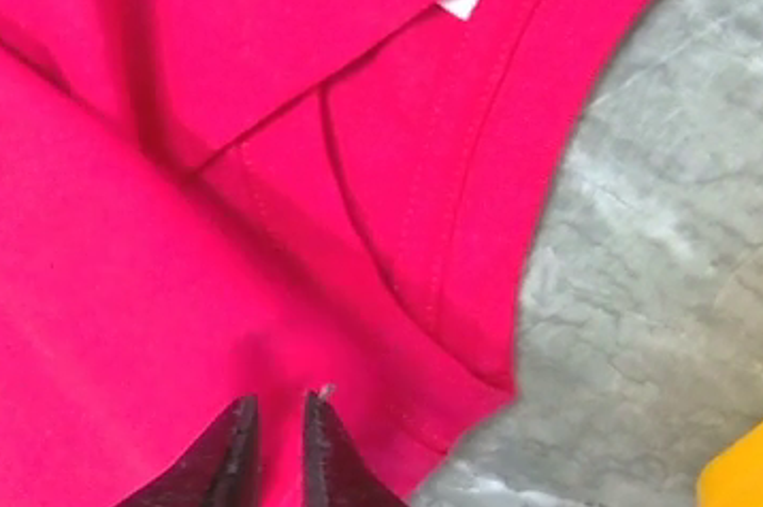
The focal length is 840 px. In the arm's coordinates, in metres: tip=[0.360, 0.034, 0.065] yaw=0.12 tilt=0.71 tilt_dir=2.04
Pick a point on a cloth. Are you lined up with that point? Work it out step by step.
Cloth: pixel (86, 122)
Spot straight below the gripper: (340, 358)
Error right in the image ≈ -0.061 m
Error up in the image ≈ 0.052 m
Image right, in the arm's axes = (cos(yaw), sin(yaw)) = (cos(0.12), sin(0.12)) = (0.993, 0.120)
Image up, in the arm's axes = (-sin(yaw), cos(yaw)) = (-0.120, 0.993)
Move = error right * image right + error up * image up = -0.061 * (0.993, 0.120) + 0.052 * (-0.120, 0.993) = (-0.067, 0.044) m
New position = tip + move = (0.360, 0.034) + (-0.067, 0.044) = (0.293, 0.078) m
Length of the move = sqrt((-0.067)^2 + 0.044^2) = 0.080 m
Lined up (within 0.02 m)? 0.080 >= 0.02, so no
